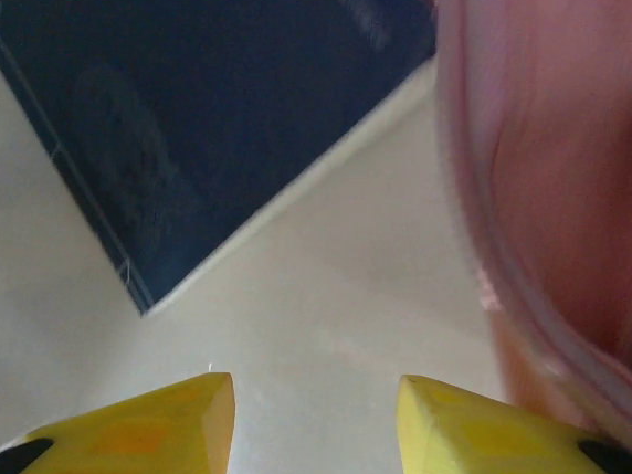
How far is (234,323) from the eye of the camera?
14.2 cm

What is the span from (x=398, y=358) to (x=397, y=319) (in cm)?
1.1

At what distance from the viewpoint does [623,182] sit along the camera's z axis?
88mm

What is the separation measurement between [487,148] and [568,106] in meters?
0.017

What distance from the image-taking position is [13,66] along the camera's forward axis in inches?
6.33

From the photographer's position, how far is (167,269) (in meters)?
0.144

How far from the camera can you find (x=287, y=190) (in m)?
0.123

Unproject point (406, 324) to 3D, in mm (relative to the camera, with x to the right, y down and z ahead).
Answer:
(24, 23, 116)

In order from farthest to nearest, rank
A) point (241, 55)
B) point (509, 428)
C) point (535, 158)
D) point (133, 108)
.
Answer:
point (133, 108), point (241, 55), point (535, 158), point (509, 428)

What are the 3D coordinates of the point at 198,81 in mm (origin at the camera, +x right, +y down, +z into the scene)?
(-34, -45, 125)

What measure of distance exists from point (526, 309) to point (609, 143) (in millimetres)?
38

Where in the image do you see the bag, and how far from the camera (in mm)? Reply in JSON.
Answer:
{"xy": [557, 174], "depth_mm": 93}

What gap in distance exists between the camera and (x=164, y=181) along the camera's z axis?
5.41 inches

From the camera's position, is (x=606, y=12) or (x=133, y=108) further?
(x=133, y=108)

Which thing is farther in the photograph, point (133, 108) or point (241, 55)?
point (133, 108)

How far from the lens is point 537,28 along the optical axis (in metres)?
0.089

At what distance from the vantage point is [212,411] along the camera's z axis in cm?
7.6

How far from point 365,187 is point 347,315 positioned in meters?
0.037

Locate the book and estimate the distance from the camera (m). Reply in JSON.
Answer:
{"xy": [181, 107], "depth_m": 0.129}
